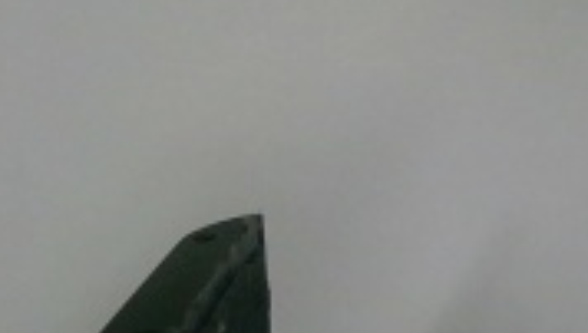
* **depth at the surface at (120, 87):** 235 millimeters.
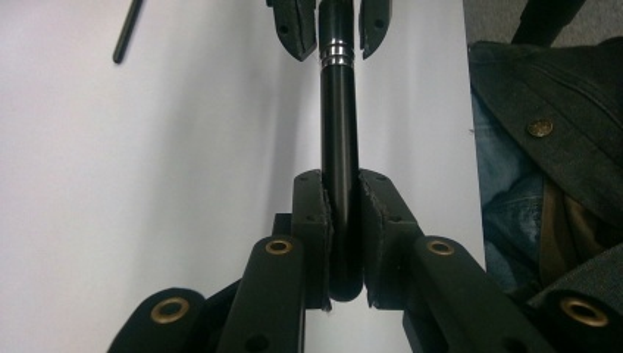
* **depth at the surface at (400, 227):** 75 millimeters.
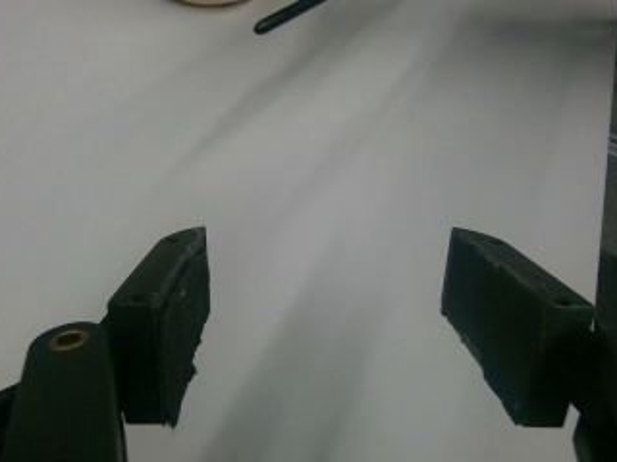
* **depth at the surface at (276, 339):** 183 millimeters.
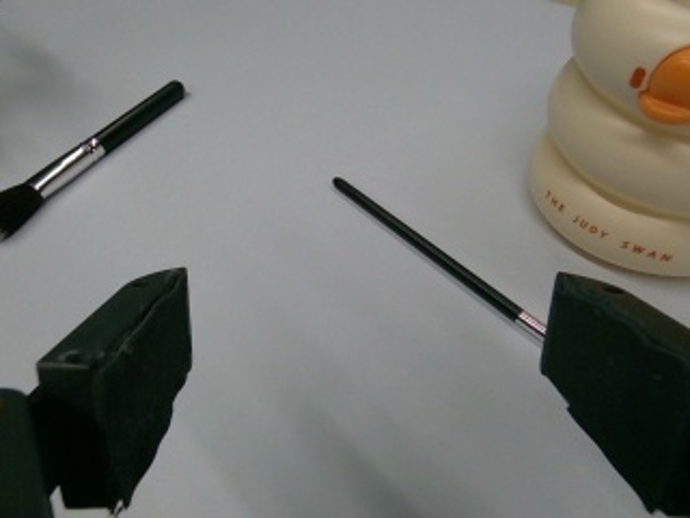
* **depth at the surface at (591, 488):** 150 millimeters.
